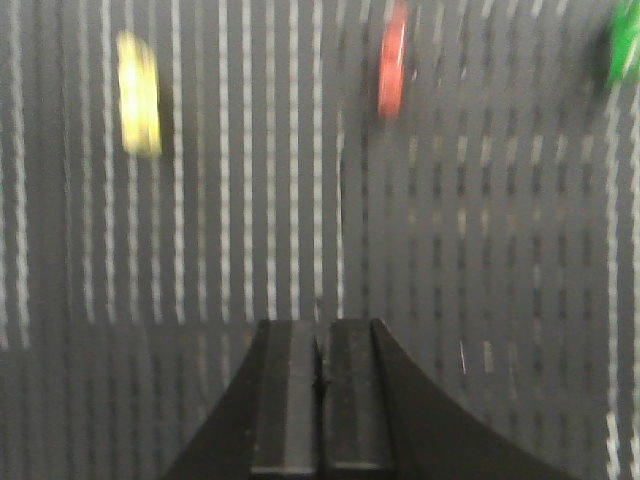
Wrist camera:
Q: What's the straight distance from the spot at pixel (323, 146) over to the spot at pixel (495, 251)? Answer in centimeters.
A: 13.2 centimeters
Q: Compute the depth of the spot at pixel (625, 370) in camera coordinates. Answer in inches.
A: 12.6 inches
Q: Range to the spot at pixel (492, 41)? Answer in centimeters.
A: 32.3 centimeters
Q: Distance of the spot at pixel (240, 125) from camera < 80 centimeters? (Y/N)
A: Y
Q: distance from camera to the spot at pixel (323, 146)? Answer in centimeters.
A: 33.1 centimeters
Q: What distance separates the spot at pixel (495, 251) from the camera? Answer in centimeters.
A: 32.4 centimeters
